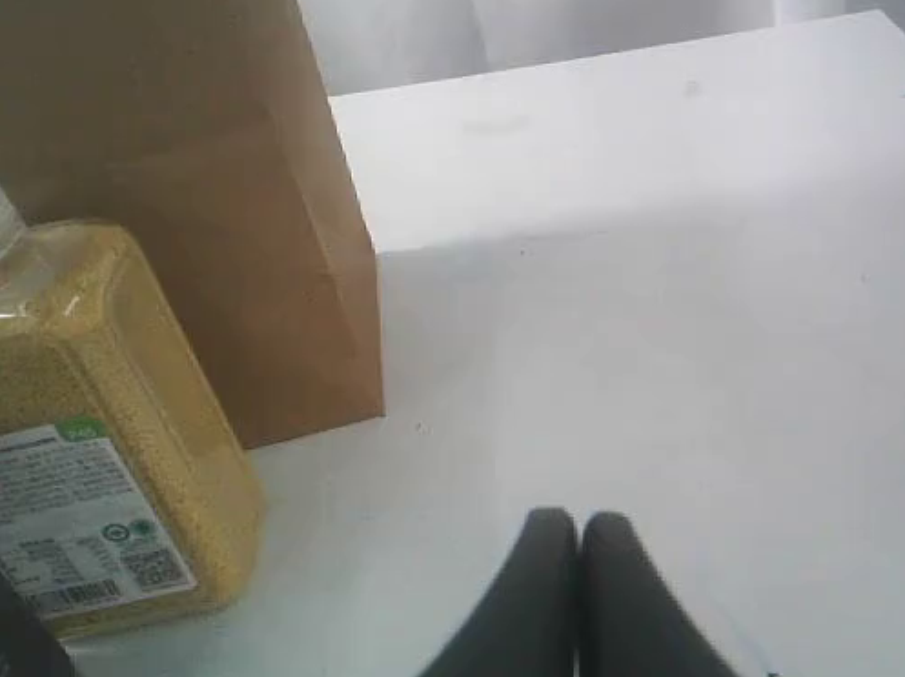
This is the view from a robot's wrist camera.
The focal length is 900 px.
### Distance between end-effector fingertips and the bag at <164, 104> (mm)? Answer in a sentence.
The bag at <164, 104> is located 241 millimeters from the end effector's fingertips.

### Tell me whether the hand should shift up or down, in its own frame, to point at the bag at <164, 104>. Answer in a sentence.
To aim directly at the bag at <164, 104>, the end effector must shift, in its own frame, up.

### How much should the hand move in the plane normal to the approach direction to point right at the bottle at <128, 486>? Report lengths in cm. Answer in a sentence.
To center the bottle at <128, 486> on the tool axis, the gripper moves 14 centimeters to the left and 7 centimeters down.

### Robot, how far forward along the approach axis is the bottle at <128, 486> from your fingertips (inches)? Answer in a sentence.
The forward offset of the bottle at <128, 486> from the gripper's fingertips along the gripper's pointing direction is 6 inches.

